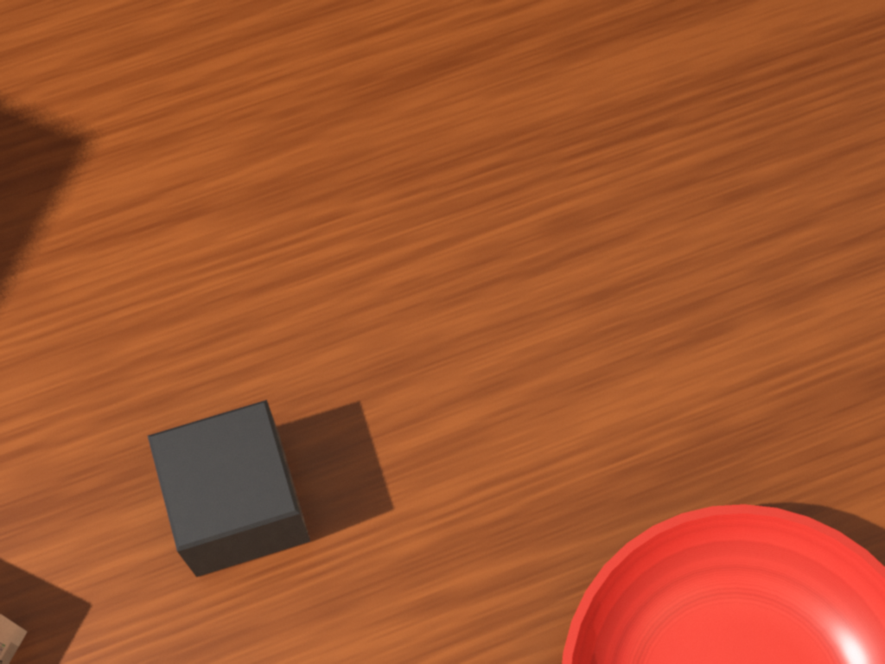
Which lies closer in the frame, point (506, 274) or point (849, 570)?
point (849, 570)

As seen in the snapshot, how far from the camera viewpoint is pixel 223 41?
57.1 cm

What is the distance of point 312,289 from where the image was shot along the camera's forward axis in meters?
0.532

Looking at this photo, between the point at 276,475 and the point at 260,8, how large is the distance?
0.681 feet

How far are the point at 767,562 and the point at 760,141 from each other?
165 millimetres

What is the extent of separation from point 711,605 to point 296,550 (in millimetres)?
141

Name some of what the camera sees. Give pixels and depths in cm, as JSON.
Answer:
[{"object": "cube", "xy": [228, 488], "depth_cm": 46.3}]

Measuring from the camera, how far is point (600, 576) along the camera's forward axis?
0.467m

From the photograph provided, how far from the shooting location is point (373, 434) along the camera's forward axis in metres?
0.511

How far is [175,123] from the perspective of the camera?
55.8cm

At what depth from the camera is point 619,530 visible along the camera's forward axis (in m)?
0.498

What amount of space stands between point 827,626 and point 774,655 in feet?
0.066

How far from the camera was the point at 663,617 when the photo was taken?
0.482 metres

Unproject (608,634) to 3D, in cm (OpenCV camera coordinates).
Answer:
(5.4, 9.8, 47.2)

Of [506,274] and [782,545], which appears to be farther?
[506,274]

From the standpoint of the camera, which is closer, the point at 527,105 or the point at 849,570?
the point at 849,570

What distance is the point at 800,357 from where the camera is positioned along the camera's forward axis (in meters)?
0.521

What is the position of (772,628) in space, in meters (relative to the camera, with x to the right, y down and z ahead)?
(0.109, 0.098, 0.482)
